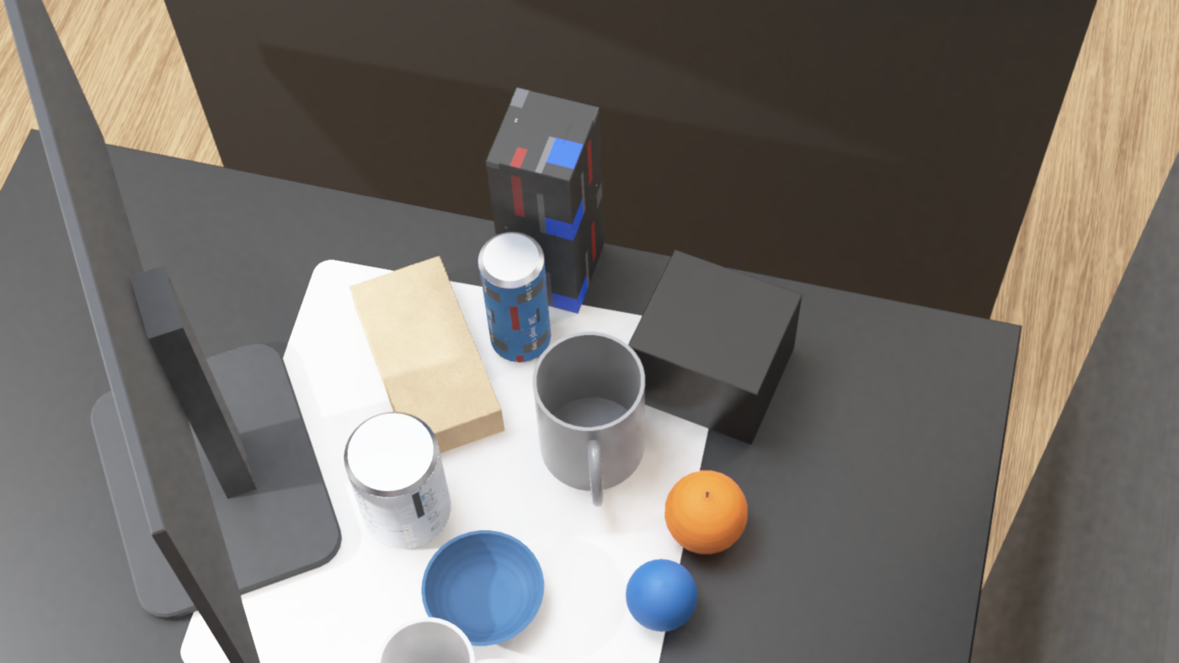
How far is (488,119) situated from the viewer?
1.976m

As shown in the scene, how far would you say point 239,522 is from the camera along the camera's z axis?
145.6 centimetres

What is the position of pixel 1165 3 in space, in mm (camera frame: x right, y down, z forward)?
(858, -489, 2643)

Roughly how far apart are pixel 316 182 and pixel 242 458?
82.0 centimetres

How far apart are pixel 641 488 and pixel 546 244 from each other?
0.713ft

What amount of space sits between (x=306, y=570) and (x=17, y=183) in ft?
1.615

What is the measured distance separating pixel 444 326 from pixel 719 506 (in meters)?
0.290

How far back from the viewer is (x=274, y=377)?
59.93 inches

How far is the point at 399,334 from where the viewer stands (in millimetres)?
1506

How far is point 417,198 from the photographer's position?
2.161 m

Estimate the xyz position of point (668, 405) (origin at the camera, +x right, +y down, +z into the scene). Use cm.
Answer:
(6.6, 6.2, 149.2)

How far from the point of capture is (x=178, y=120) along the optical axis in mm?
2585

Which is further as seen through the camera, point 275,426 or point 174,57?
point 174,57

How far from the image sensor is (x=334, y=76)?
1.980m

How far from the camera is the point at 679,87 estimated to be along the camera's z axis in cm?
183.9

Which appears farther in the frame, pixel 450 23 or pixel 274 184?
pixel 450 23

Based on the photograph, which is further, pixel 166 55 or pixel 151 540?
pixel 166 55
